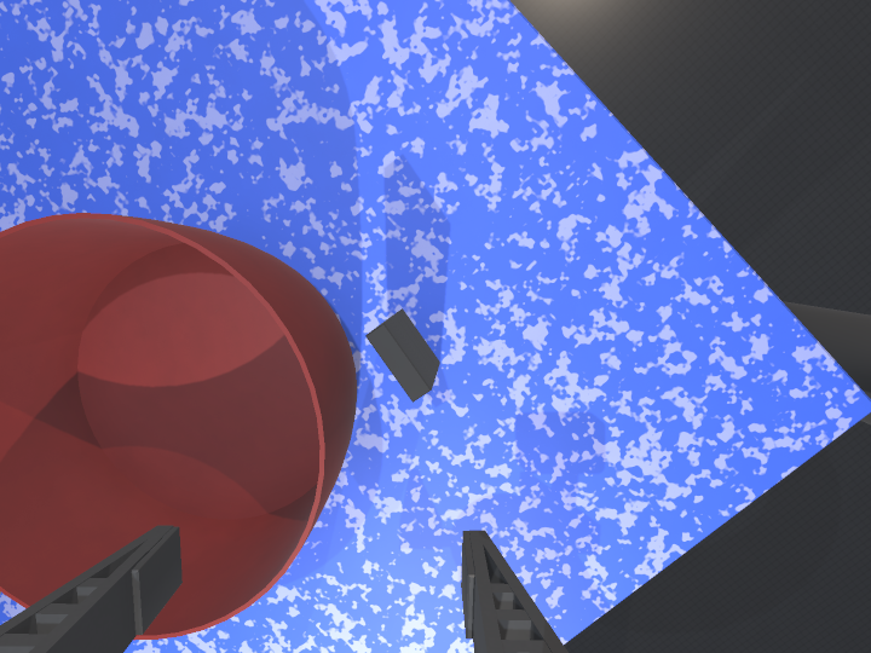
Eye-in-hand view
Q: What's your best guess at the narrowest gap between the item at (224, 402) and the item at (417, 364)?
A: About 2.5 centimetres.
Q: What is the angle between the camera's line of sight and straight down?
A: About 10 deg.
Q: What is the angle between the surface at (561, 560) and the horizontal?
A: About 0 deg.
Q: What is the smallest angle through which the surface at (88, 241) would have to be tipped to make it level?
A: About 86 deg.
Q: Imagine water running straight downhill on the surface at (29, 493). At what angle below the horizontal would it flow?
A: About 86 deg.
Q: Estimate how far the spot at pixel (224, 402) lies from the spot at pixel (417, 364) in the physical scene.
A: About 17.9 centimetres.
